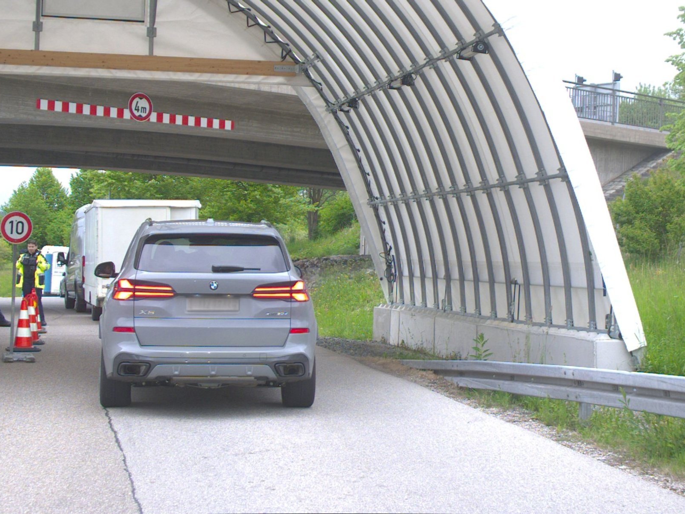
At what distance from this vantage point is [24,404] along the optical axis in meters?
13.9

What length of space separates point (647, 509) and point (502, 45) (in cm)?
924

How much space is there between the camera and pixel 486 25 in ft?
56.0

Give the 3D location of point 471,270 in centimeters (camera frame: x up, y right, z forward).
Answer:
(-19, 189, 2154)

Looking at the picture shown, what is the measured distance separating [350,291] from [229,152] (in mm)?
12729

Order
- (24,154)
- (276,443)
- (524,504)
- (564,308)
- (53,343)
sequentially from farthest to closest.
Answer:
(24,154) → (53,343) → (564,308) → (276,443) → (524,504)

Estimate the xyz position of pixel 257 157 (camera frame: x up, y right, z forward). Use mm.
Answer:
(3132, -2697, 46699)

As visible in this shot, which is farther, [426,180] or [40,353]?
[426,180]

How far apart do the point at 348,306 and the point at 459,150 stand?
12.8 m

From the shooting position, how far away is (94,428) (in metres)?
12.1

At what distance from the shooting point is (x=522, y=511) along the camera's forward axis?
8.68 meters

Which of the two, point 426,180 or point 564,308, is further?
point 426,180

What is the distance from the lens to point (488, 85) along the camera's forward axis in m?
18.3

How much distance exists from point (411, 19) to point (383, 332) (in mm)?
9198

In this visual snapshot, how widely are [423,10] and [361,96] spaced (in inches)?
209

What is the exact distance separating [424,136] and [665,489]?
41.7ft

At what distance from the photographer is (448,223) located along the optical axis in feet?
73.5

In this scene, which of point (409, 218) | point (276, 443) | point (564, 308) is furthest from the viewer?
point (409, 218)

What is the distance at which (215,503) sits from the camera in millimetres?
8755

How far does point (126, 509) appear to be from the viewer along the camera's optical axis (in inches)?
335

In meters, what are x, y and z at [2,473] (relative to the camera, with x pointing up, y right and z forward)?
(-1.42, -2.24, 9.64)

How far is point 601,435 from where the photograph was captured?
1188 cm

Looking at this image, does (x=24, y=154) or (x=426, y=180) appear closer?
(x=426, y=180)
